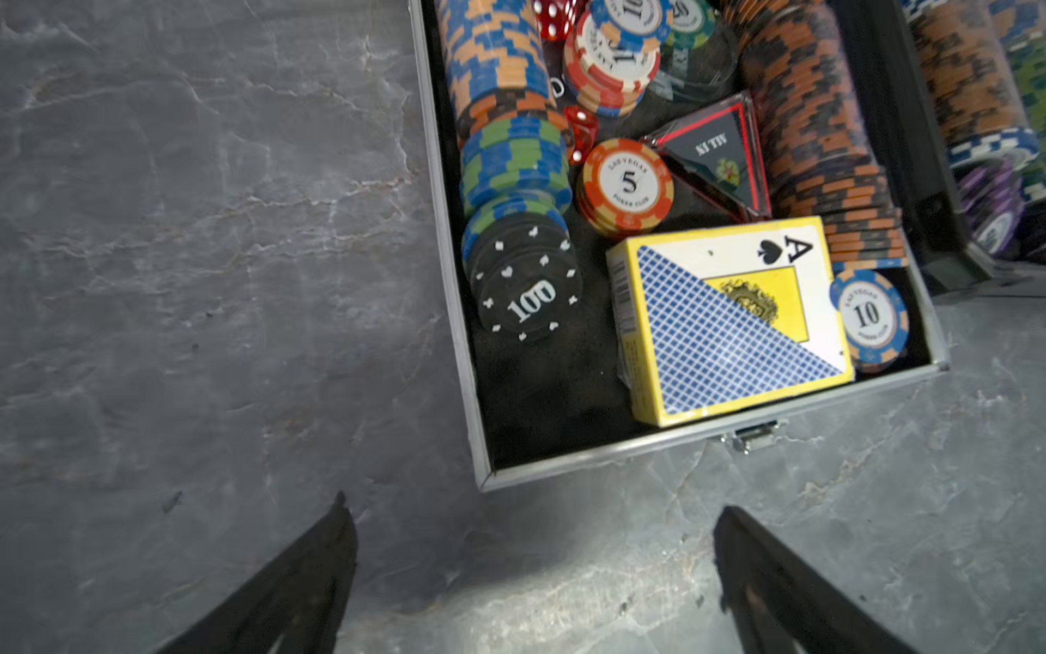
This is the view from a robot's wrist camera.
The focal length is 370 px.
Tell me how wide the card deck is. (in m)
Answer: Around 0.091 meters
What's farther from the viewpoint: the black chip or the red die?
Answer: The red die
